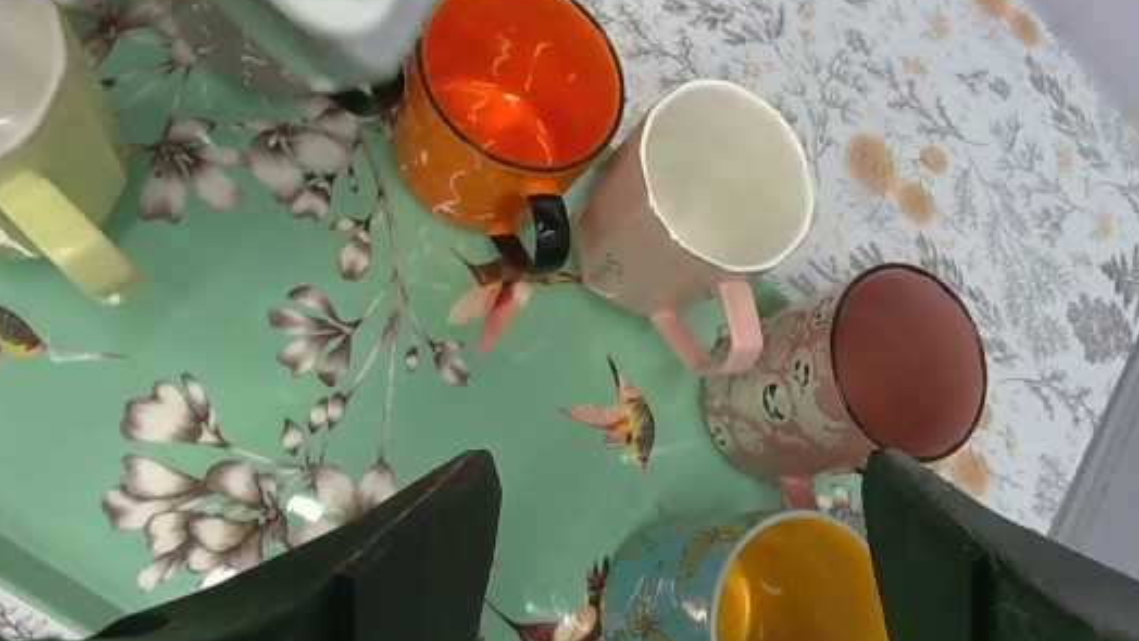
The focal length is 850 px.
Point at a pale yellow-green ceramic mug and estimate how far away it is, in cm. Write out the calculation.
Location: (51, 157)
Edges: (58, 7), (58, 266)
Apparent size = 266 − 7 = 259 px
Actual size ≈ 7.5 cm
Distance = focal length × actual size ÷ apparent size = 850 × 7.5 ÷ 259 = 24.6 cm
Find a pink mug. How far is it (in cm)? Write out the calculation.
Location: (703, 200)
Edges: (653, 323), (751, 93)
Apparent size = √((751 − 653)² + (323 − 93)²) = 250 px
Actual size ≈ 11.3 cm
Distance = focal length × actual size ÷ apparent size = 850 × 11.3 ÷ 250 = 38.4 cm
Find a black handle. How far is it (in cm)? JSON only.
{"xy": [548, 209], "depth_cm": 34.9}
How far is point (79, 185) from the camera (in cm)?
27.5
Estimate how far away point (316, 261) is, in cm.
37.7
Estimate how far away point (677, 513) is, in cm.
43.2
